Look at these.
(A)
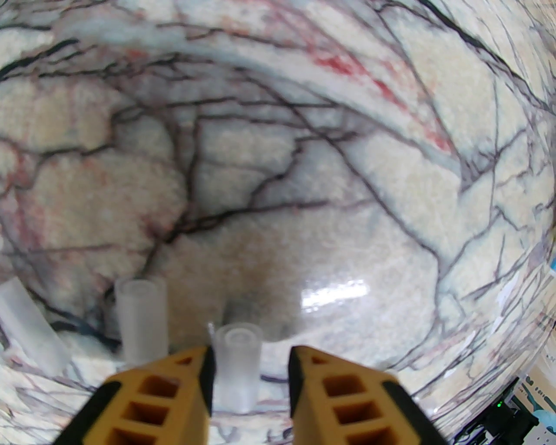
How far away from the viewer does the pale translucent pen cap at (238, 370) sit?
96 mm.
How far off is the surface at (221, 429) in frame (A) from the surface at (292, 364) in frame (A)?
67 mm.
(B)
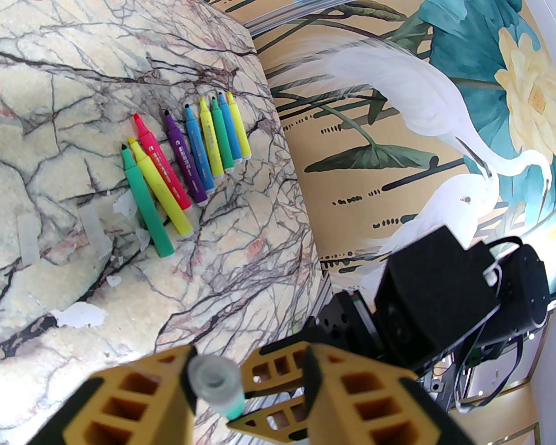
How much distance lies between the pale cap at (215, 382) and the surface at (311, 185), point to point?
720 mm.
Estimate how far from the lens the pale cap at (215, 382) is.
75 mm.
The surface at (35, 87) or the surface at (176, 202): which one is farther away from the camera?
The surface at (176, 202).
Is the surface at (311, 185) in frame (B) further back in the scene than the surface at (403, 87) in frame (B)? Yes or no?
Yes.
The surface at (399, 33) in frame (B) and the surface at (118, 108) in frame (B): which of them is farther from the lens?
The surface at (399, 33) in frame (B).
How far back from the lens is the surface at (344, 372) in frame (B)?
68 mm.
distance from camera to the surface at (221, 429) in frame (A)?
110 mm.
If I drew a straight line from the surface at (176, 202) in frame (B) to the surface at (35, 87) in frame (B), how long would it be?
191 mm.
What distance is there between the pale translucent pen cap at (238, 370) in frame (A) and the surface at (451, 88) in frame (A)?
137 mm.
